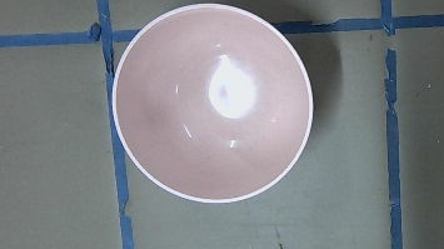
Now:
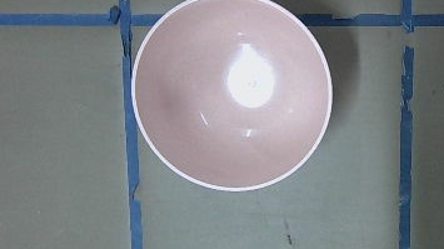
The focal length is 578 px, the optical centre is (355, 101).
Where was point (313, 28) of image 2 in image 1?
[292, 36]
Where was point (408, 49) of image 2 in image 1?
[390, 52]
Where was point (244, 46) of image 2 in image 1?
[224, 58]
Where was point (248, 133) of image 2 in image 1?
[232, 144]
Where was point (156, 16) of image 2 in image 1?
[135, 32]
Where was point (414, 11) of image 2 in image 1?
[394, 14]
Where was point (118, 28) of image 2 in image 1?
[100, 45]
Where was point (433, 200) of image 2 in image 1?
[423, 203]
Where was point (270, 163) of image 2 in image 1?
[256, 173]
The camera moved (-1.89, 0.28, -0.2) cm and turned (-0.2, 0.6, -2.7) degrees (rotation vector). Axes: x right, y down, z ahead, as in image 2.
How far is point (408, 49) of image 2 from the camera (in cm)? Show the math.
Same point in image 1: (390, 52)
Lens distortion: small
With the camera's turn undone = (390, 52) rotated by (0.2, -0.6, 2.7) degrees = (386, 52)
Parallax in x = 386 - 408 = -22 px
Pixels from centre = 386 - 355 = 31 px
Depth = (focal length · move right - pixels from centre · move ahead) / parallax = (578 · (-1.89) - 31 · (-0.2)) / (-22) = (-1092.42 - (-6.2)) / (-22) = -1086.22 / (-22) = 49.4 cm
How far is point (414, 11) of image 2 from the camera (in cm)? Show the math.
Same point in image 1: (394, 14)
Lens distortion: small
With the camera's turn undone = (394, 14) rotated by (0.2, -0.6, 2.7) degrees = (392, 14)
Parallax in x = 392 - 414 = -22 px
Pixels from centre = 392 - 355 = 37 px
Depth = (focal length · move right - pixels from centre · move ahead) / parallax = (578 · (-1.89) - 37 · (-0.2)) / (-22) = (-1092.42 - (-7.4)) / (-22) = -1085.02 / (-22) = 49.3 cm
